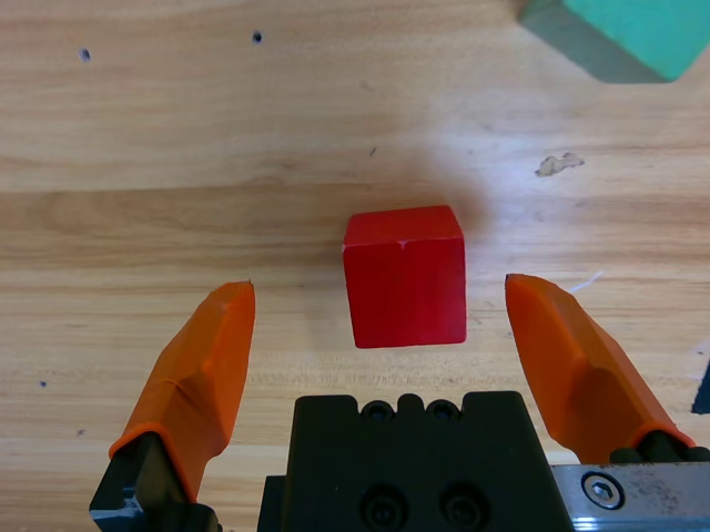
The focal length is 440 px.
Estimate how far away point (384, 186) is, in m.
0.17
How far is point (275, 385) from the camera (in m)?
0.22
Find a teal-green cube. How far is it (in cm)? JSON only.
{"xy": [627, 41], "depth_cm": 11.5}
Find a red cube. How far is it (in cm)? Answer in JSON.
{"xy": [403, 255], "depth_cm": 14.1}
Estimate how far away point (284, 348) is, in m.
0.21
